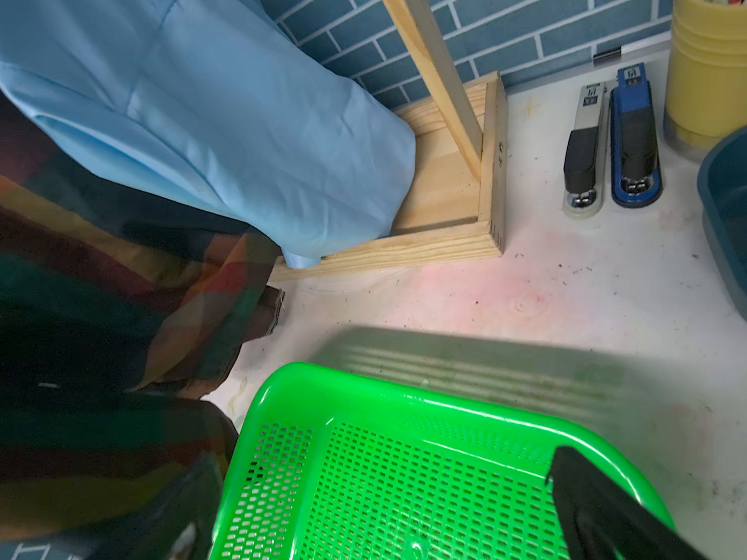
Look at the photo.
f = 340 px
Q1. Along the approach axis, how far is the green basket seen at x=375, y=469 ahead of the jaws in cm?
A1. 18.1cm.

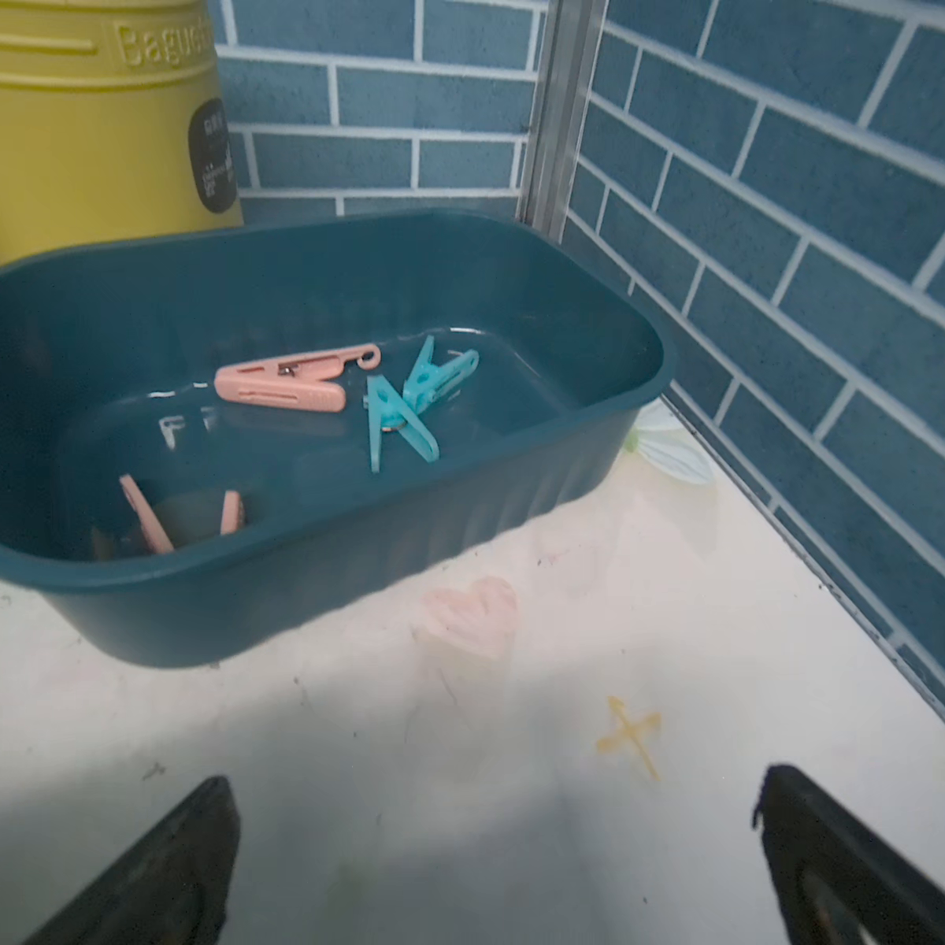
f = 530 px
Q2. Along the approach axis, how far is the dark teal bin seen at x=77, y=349 ahead of the jaws in cm?
A2. 16.1cm.

